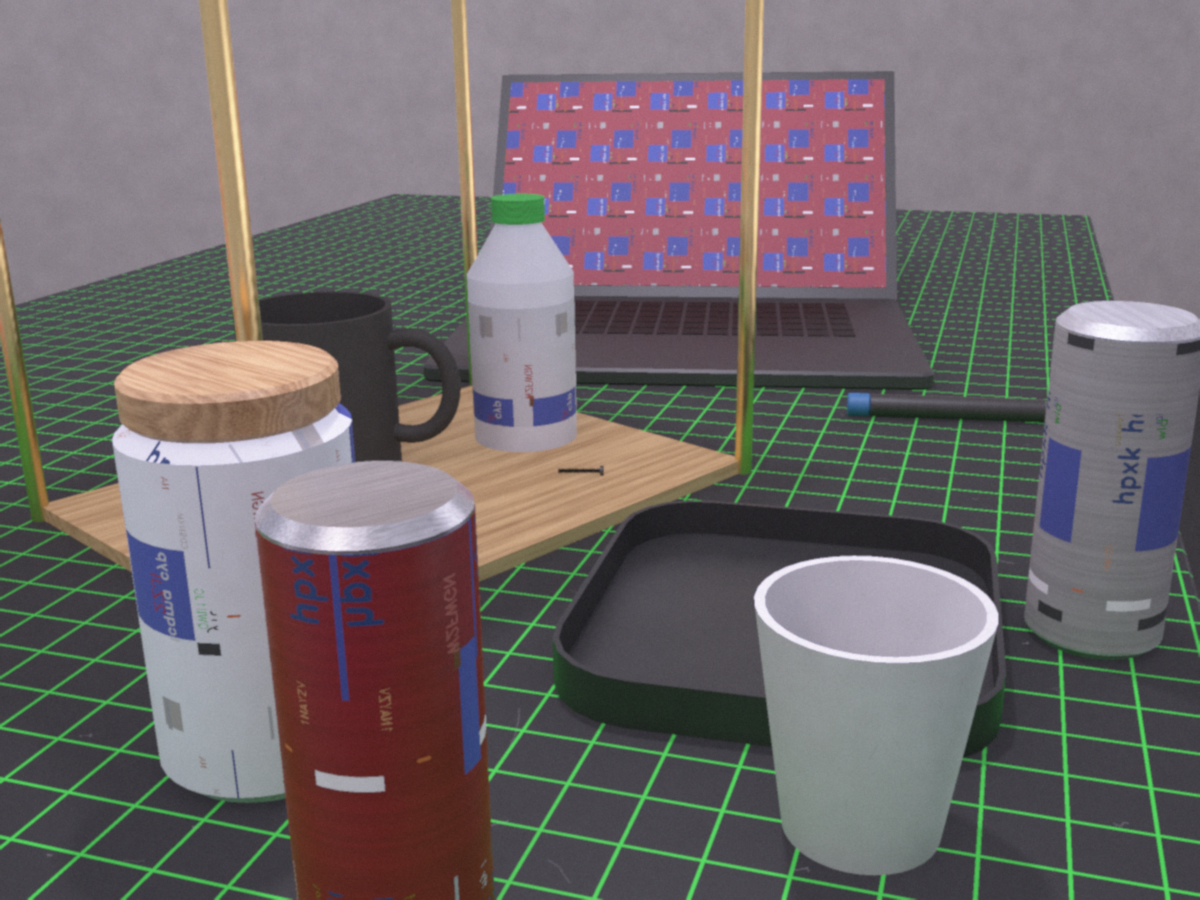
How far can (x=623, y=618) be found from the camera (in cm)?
52.9

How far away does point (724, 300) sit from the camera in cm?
106.8

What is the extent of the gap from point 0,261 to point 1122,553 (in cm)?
52.0

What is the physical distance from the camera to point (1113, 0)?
11.405 ft

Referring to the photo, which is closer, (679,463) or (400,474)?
(400,474)

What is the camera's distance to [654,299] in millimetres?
1075

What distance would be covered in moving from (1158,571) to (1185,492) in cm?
274.9

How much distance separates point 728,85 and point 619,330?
0.304 metres

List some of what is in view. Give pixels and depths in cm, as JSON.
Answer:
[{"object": "bottle", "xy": [522, 332], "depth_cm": 69.6}, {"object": "cup", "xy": [870, 713], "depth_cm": 34.8}]

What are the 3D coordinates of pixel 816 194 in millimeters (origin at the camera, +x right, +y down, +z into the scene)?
(189, -222, 1096)

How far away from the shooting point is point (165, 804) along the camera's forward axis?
0.413 metres

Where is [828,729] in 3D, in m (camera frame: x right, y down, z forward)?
(0.065, 0.079, 0.356)

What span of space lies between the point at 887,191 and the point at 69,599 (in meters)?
0.775

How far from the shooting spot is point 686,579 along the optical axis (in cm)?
56.5

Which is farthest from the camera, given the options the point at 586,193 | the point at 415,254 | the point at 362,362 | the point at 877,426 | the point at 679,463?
the point at 415,254

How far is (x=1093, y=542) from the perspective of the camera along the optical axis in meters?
0.479

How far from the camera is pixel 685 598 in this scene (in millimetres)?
546

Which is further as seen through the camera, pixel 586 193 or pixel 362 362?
pixel 586 193
